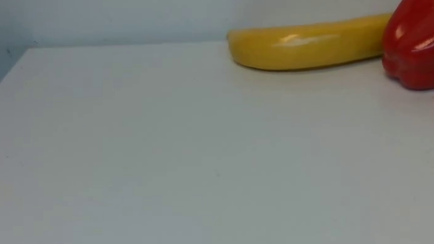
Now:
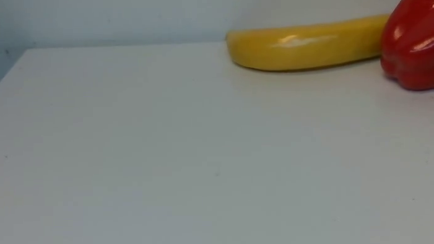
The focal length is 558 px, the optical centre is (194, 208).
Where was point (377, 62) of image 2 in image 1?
[379, 62]
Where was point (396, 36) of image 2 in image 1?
[398, 36]
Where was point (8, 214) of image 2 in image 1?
[8, 214]
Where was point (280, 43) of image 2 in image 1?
[281, 42]
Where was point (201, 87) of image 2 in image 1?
[202, 86]
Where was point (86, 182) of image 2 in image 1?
[87, 182]
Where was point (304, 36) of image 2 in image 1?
[305, 35]
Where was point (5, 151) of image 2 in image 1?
[6, 151]
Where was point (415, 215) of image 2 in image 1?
[416, 216]
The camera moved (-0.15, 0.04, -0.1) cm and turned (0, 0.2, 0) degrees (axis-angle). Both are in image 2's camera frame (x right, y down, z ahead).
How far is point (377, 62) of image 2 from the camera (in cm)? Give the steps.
Same point in image 1: (379, 62)
Lens distortion: small
Corrected for the turn = (379, 62) rotated by (0, -0.2, 0) degrees = (377, 62)
Disparity in x = 377 - 377 = 0 px, too small to triangulate
Depth ≈ 49.0 cm
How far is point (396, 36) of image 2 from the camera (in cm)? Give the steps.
Same point in image 1: (398, 36)
Lens distortion: small
Corrected for the turn = (398, 36) rotated by (0, -0.2, 0) degrees = (396, 36)
Disparity in x = 396 - 396 = 0 px, too small to triangulate
Depth ≈ 43.3 cm
